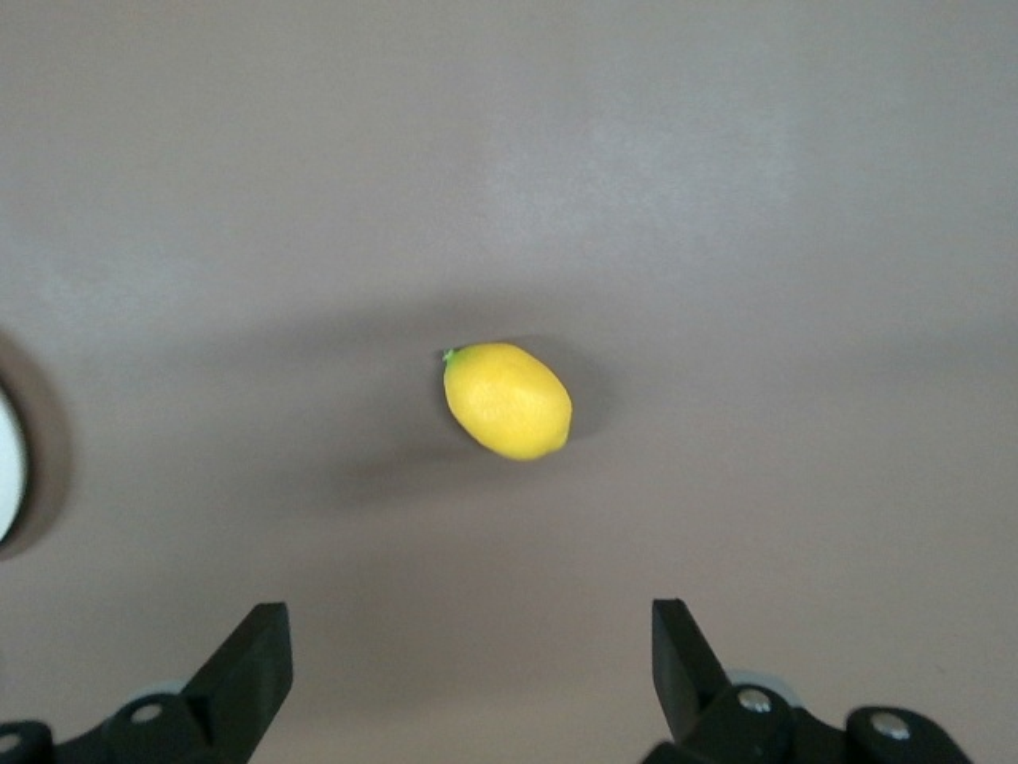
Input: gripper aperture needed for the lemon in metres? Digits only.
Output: 0.078
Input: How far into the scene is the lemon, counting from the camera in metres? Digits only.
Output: 0.379
